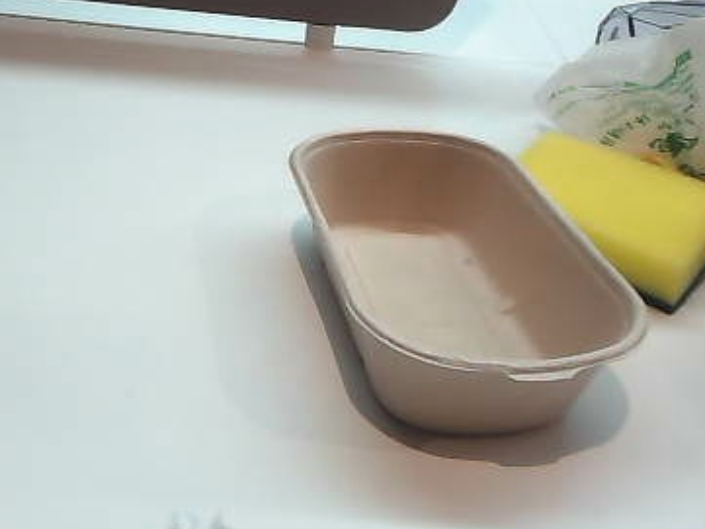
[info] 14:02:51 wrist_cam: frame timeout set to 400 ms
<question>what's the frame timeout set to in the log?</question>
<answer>400 ms</answer>
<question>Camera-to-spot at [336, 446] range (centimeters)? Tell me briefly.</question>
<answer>Roughly 33.5 cm from the viewpoint.</answer>
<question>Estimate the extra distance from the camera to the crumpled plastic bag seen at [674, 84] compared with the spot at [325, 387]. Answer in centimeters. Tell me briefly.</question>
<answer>14.0 cm farther.</answer>
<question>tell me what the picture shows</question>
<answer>an empty beige oblong container sits on a white surface, with a sponge and a crumpled plastic bag off to the right.</answer>
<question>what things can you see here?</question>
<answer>there's a beige container, a yellow sponge with a dark underside, a plastic bag with green print, and part of a dark object at the top, all on a white surface.</answer>
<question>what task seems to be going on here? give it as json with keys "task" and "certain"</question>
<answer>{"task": "unclear, possibly picking up or placing something in the empty container", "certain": false}</answer>
